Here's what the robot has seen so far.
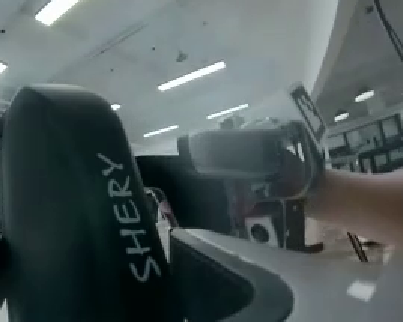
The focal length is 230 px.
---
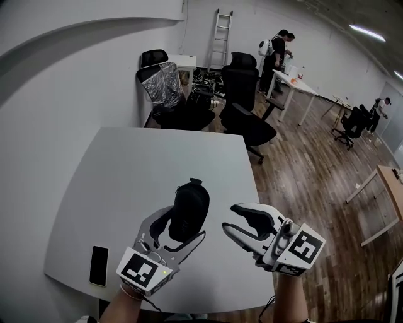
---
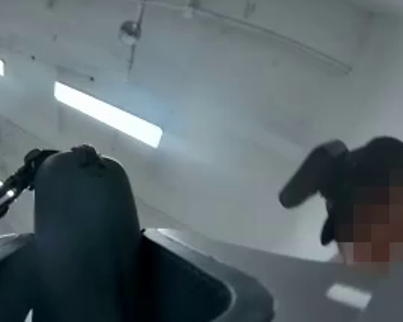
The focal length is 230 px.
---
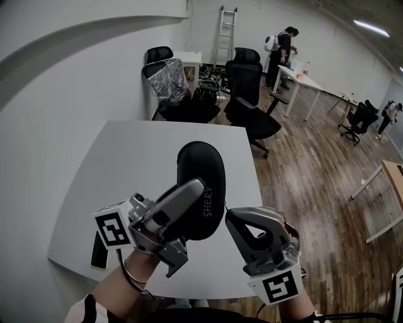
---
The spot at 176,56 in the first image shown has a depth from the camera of 4.05 metres.
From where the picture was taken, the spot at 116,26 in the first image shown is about 2.72 metres away.
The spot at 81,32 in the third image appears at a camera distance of 2.01 metres.
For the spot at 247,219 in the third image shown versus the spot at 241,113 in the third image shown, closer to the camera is the spot at 241,113 in the third image shown.
